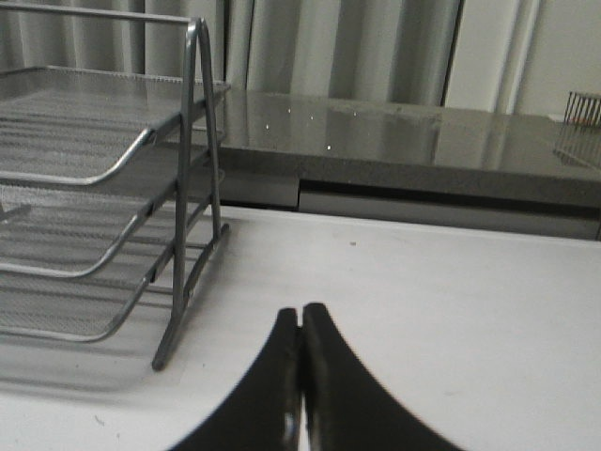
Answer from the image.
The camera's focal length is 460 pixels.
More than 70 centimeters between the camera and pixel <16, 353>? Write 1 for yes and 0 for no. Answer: 0
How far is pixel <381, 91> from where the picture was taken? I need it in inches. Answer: 47.5 inches
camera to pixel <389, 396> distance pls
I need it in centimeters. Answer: 7.3 centimeters
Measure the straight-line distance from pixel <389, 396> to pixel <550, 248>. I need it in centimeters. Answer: 68.2 centimeters
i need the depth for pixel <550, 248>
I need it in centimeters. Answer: 66.1 centimeters
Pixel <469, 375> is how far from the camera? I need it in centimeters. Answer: 40.4 centimeters
